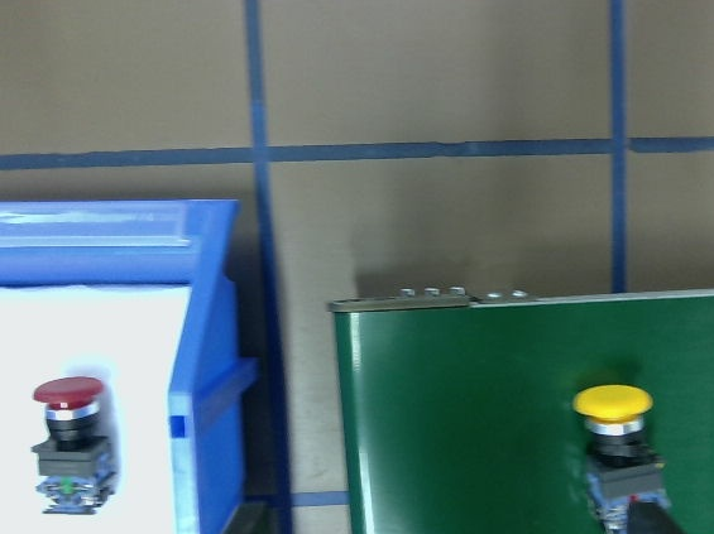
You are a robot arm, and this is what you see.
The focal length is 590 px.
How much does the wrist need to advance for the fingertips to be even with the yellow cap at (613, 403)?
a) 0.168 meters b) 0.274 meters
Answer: a)
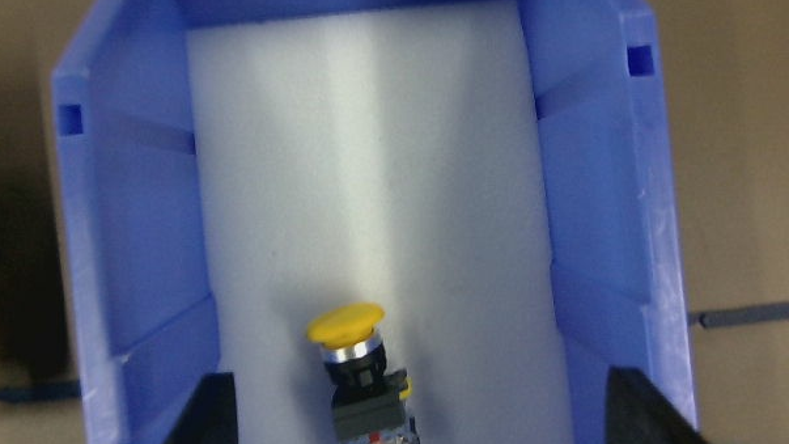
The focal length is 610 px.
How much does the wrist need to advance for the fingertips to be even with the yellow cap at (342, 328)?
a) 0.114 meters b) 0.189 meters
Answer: a)
